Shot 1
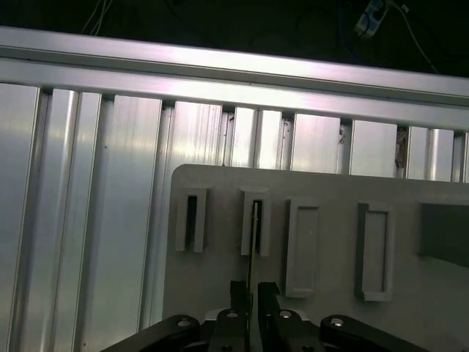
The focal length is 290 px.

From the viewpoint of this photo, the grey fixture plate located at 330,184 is 18.4 cm away.
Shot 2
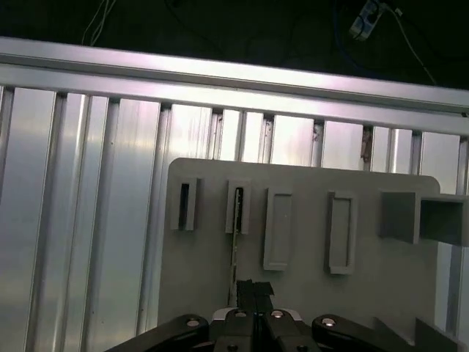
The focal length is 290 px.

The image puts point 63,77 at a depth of 22.1 cm.
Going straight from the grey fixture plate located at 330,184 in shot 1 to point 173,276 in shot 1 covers 11.4 cm.
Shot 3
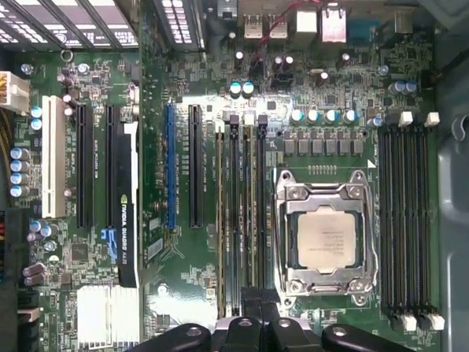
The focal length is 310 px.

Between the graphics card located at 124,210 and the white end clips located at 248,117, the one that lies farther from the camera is the white end clips.
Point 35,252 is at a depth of 22.9 cm.
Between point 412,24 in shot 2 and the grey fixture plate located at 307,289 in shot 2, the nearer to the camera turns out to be the grey fixture plate located at 307,289 in shot 2.
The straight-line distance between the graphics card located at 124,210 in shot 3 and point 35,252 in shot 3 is 11.7 cm.
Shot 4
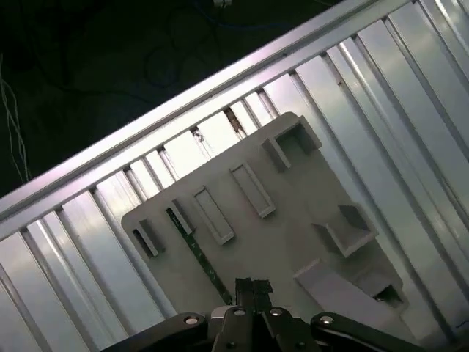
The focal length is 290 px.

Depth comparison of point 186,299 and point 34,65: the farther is point 34,65.
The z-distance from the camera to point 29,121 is 111.4 cm.
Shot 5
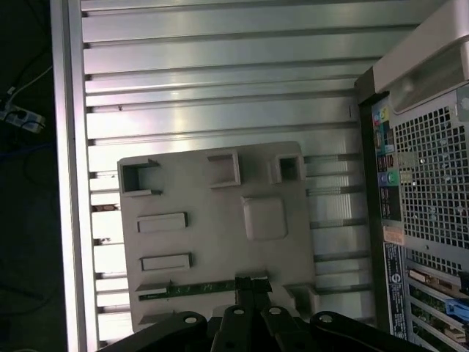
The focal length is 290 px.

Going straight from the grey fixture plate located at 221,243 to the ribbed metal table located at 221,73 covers 20.3 cm.
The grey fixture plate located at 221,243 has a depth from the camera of 33.7 cm.
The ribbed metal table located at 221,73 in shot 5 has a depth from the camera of 35.4 cm.
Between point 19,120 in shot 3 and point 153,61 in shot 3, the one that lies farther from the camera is point 19,120 in shot 3.
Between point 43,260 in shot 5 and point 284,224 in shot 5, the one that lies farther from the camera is point 43,260 in shot 5.
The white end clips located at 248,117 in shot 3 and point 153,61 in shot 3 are 7.1 cm apart.
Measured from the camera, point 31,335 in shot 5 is 113.8 cm away.
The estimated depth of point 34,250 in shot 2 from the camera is 21.4 cm.
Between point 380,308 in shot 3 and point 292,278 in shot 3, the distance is 7.4 cm.
